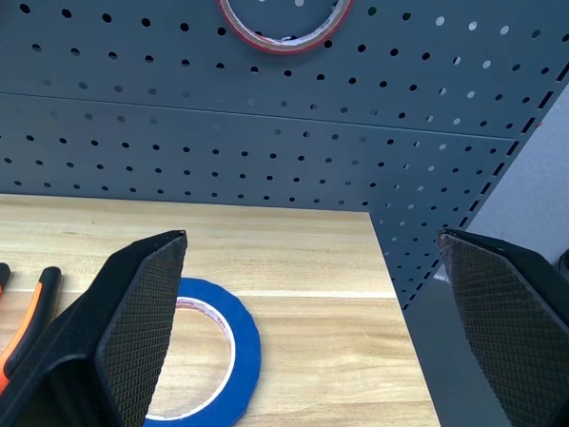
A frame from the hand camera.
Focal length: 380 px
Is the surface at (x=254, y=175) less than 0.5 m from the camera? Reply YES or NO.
YES
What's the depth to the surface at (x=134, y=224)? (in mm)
About 323 mm.
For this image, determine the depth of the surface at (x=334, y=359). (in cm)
24.2 cm, roughly.
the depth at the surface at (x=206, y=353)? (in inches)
Maybe 9.1 in.
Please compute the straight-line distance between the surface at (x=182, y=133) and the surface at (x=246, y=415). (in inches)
Around 8.3 in, point to point.
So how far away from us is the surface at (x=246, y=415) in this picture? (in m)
About 0.209 m from the camera.
